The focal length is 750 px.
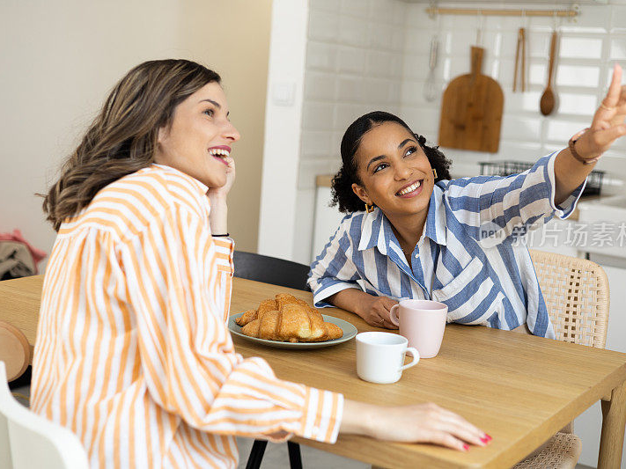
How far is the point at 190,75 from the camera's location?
1.24 metres

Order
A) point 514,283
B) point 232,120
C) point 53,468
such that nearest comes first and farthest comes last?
point 53,468 < point 514,283 < point 232,120

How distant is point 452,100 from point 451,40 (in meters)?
0.29

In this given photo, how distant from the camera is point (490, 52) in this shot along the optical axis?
136 inches

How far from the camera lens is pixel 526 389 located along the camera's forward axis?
1198mm

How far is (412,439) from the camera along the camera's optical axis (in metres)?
0.96

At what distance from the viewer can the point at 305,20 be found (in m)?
3.09

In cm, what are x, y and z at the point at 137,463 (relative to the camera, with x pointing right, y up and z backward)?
(-23, -30, -99)

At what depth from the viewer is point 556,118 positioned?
10.9 feet

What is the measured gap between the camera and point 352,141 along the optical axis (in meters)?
1.81

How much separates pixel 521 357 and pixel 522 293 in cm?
35

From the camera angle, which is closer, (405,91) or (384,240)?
(384,240)

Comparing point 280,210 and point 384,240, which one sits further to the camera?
point 280,210

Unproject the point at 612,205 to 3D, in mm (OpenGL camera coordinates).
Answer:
(1174, 114, -2937)

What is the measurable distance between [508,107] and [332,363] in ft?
8.07

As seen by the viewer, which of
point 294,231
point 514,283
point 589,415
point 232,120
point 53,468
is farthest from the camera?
point 232,120

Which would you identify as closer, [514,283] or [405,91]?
[514,283]

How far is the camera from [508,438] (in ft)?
3.25

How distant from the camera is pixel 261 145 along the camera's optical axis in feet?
14.6

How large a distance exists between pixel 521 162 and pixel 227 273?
235 centimetres

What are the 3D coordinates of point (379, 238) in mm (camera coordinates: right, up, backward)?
(154, -10, -1730)

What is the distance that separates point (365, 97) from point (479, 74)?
1.76 ft

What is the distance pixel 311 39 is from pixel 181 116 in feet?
6.55
